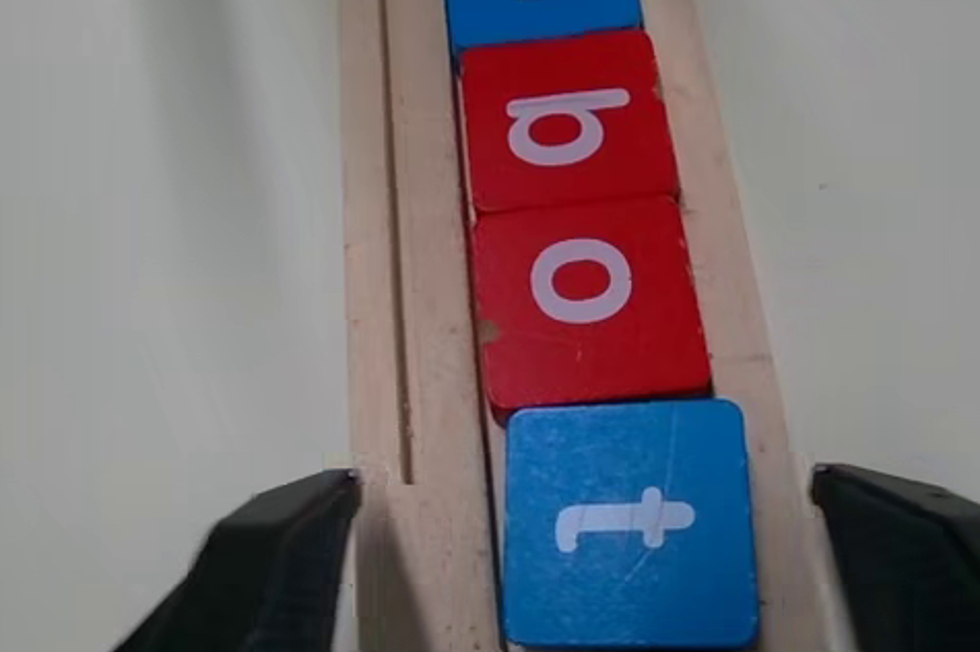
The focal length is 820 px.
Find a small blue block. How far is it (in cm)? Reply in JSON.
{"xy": [630, 551], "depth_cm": 10.3}
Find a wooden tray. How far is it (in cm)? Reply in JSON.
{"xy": [428, 444], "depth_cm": 12.0}
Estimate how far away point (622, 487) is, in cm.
10.6
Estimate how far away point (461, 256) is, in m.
0.13
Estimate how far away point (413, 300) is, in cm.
12.7
